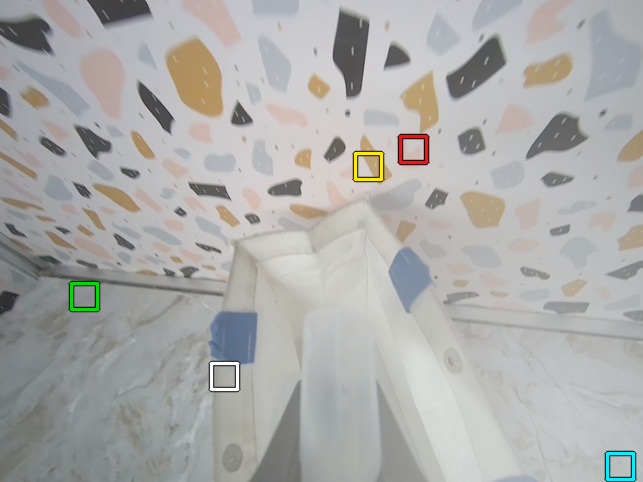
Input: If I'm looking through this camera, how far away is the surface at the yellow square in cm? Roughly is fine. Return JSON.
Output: {"value_cm": 29}
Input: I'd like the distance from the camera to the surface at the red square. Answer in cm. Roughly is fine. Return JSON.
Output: {"value_cm": 27}
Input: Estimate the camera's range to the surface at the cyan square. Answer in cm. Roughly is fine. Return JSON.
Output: {"value_cm": 28}
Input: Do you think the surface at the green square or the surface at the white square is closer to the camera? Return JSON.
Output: {"value": "surface at the white square"}
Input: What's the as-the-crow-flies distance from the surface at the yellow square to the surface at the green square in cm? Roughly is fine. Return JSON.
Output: {"value_cm": 60}
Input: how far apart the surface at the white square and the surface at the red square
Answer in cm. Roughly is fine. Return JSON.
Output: {"value_cm": 25}
